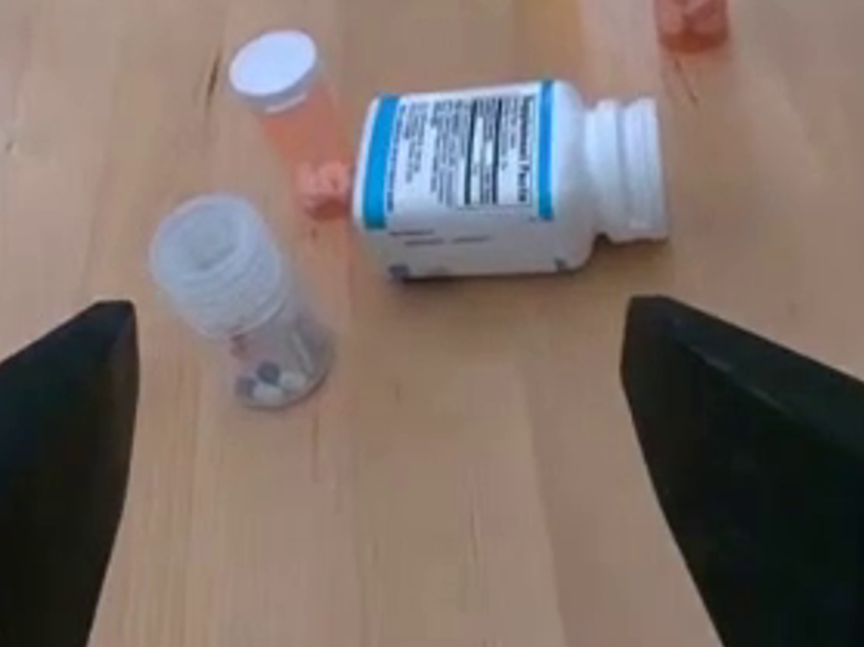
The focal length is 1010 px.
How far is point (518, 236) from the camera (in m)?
0.27
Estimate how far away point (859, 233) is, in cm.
26.7
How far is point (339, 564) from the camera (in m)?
0.25
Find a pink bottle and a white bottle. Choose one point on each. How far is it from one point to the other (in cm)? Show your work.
Pink bottle: at (270, 72), depth: about 29.0 cm
White bottle: at (506, 174), depth: about 26.8 cm
Gap across the image: about 7.0 cm
Depth gap = 29.0 - 26.8 = 2.2 cm
Distance = sqrt(gap across the image^2 + depth gap^2) = sqrt(7.0^2 + 2.2^2) = 7.3 cm
